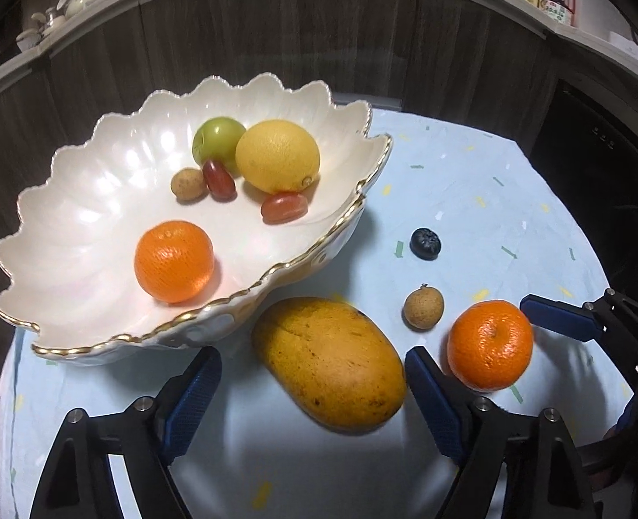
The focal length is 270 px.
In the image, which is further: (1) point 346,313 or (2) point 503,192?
(2) point 503,192

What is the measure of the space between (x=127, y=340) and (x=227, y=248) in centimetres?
10.0

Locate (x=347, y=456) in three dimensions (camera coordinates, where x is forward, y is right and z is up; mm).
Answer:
(97, 14, -88)

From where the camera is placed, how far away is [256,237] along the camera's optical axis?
168mm

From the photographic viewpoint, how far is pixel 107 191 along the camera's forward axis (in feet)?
0.62

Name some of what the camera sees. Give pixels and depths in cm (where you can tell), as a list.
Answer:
- yellow citrus (277,154): 15.8 cm
- dark wood-panelled wall (273,45)
- yellow-orange mango (329,365): 9.5 cm
- white scalloped bowl (75,225)

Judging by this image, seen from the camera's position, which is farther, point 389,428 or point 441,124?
point 441,124

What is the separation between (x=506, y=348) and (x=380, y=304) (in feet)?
0.24

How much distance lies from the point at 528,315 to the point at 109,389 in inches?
9.97

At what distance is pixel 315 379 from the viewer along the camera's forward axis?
9.4cm

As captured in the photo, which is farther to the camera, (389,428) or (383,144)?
(383,144)

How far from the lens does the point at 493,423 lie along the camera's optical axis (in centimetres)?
5.7

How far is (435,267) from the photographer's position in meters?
0.17

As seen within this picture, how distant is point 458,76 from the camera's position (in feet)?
1.51

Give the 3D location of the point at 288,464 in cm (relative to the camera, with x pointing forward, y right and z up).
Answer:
(9.4, -1.3, -9.0)

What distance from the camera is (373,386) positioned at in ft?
0.30

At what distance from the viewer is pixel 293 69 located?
0.48 m

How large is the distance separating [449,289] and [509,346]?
64 mm
